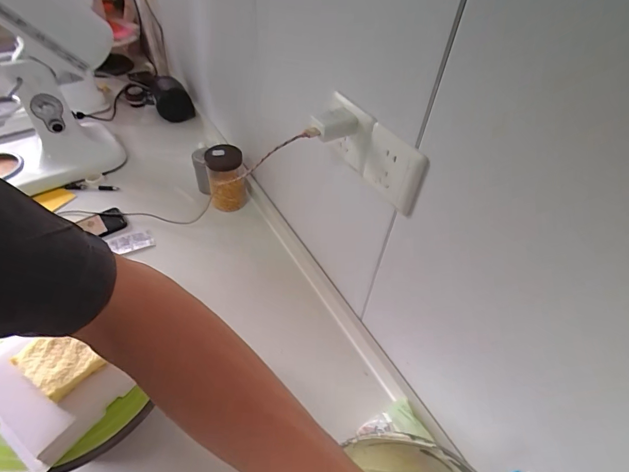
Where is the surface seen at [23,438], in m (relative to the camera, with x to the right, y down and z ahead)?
(-0.335, 0.233, 0.403)

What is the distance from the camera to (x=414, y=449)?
0.381m

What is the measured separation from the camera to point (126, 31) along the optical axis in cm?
122.0

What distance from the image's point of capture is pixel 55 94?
0.841 metres

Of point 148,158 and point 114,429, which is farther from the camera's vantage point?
point 148,158

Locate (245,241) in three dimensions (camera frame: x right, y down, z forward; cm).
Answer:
(-15.7, 1.1, 80.9)

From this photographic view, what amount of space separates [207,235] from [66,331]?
609 mm

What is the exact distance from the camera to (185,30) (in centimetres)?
100.7

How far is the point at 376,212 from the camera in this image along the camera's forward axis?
2.035 ft

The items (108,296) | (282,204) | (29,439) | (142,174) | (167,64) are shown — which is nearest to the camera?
(108,296)

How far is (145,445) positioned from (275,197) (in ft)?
1.617

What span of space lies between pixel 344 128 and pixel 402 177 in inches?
3.91

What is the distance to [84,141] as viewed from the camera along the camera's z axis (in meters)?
0.929

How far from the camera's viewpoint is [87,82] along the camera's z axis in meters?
1.119

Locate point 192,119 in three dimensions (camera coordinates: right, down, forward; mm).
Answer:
(-383, -364, 1107)

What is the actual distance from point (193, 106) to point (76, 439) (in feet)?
3.200

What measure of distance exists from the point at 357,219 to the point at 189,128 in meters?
0.687

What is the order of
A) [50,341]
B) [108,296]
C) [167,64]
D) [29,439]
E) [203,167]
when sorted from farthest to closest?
[167,64]
[203,167]
[50,341]
[29,439]
[108,296]

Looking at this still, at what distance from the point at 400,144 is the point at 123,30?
1267 millimetres

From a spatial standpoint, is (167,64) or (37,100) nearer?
(37,100)

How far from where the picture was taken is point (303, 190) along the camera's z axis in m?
0.669

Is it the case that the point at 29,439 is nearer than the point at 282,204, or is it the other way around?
the point at 29,439

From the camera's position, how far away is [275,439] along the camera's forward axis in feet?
0.720
